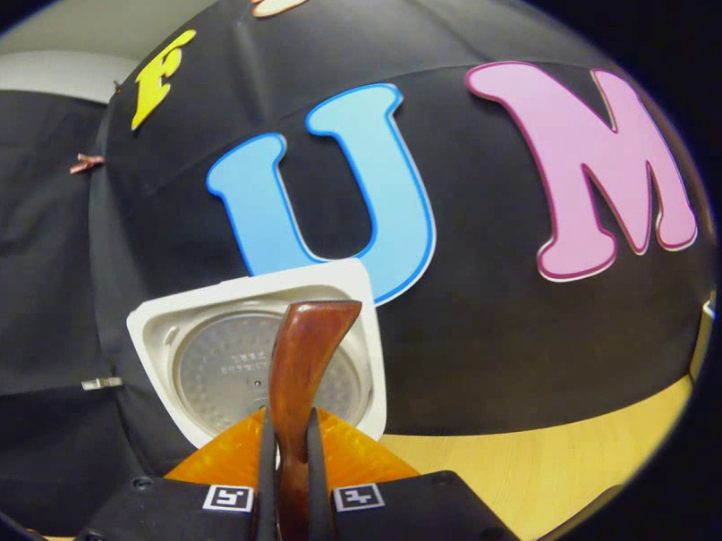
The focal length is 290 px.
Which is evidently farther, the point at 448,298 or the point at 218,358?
the point at 448,298

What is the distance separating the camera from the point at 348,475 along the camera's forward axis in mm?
74

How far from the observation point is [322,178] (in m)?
0.351

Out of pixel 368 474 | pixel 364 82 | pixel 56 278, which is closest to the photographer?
pixel 368 474

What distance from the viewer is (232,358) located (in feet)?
0.689

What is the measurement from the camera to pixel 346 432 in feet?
0.350

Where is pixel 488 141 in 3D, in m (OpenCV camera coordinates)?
(0.163, -0.170, 0.289)

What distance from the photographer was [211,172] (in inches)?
15.52

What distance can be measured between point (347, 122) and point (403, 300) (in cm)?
26.4

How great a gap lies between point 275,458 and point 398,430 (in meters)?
0.400

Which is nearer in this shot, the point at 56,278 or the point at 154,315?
the point at 154,315

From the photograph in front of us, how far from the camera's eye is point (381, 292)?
1.191 ft

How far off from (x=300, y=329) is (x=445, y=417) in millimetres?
409

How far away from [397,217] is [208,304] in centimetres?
23.6

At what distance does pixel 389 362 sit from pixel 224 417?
0.790 ft

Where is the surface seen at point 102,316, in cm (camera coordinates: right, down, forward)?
(-63.3, 12.5, 49.3)

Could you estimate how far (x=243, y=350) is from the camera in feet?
0.692

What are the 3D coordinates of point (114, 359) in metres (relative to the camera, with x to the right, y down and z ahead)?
(-0.586, 0.247, 0.476)

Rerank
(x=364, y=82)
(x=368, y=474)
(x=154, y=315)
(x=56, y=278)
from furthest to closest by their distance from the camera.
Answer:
(x=56, y=278) > (x=364, y=82) > (x=154, y=315) > (x=368, y=474)

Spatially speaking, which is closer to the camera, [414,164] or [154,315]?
[154,315]

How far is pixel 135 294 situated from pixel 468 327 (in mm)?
644

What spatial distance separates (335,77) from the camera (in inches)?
12.48

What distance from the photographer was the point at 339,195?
0.350 metres
